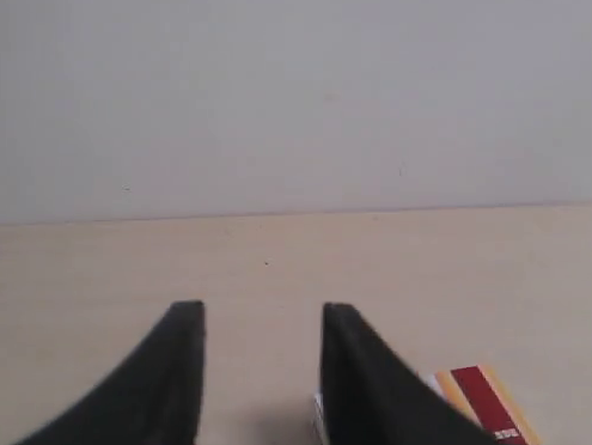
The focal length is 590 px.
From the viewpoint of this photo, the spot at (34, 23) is 40.4 cm away.
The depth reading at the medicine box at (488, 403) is 38.2 cm.
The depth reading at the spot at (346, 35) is 45.9 cm.
